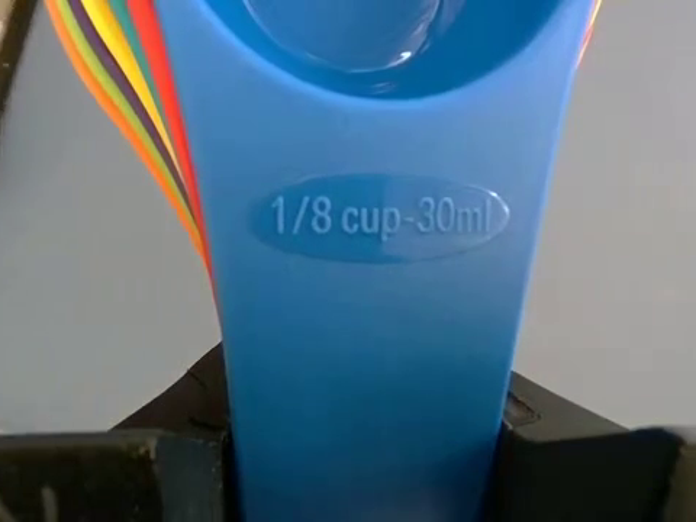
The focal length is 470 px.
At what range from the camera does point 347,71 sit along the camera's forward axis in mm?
66

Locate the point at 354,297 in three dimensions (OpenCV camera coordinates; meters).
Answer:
(0.001, 0.005, 0.066)

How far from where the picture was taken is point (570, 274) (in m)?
0.30

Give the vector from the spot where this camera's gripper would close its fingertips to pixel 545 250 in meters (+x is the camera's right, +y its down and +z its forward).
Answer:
(0.119, -0.026, 0.191)

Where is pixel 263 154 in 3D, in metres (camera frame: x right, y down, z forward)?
(-0.011, -0.014, 0.060)

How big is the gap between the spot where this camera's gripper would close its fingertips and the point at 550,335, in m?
0.22

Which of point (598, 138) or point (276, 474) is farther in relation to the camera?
point (598, 138)

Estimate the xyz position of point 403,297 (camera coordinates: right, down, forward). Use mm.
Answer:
(7, 5, 67)

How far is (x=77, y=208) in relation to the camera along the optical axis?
0.28 metres

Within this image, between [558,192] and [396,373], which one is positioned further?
[558,192]

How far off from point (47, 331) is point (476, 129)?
28.7 centimetres

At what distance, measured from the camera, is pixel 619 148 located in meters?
0.32

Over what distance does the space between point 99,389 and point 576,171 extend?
0.32 metres

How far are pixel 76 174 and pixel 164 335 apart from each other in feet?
0.39

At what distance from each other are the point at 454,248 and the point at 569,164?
0.28m

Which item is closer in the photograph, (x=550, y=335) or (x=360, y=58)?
(x=360, y=58)

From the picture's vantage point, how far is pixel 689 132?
1.071 feet

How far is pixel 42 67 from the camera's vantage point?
0.30m

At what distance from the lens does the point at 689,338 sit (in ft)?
0.98

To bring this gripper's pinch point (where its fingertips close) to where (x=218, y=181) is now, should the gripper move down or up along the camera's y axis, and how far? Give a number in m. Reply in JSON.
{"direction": "up", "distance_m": 0.029}

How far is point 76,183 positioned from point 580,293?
0.32 meters

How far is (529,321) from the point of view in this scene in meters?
0.29

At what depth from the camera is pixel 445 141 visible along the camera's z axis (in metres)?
0.06

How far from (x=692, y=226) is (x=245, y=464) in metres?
0.34

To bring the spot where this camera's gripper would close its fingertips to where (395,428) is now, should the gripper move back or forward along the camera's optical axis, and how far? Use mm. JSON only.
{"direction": "back", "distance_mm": 37}
